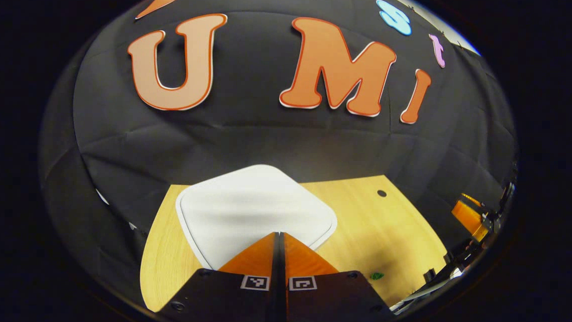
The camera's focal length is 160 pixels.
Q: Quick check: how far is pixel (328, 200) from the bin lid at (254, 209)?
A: ~484 millimeters.
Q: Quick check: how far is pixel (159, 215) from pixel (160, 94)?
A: ~520 millimeters.
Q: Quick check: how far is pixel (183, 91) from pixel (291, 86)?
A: ~293 millimeters.
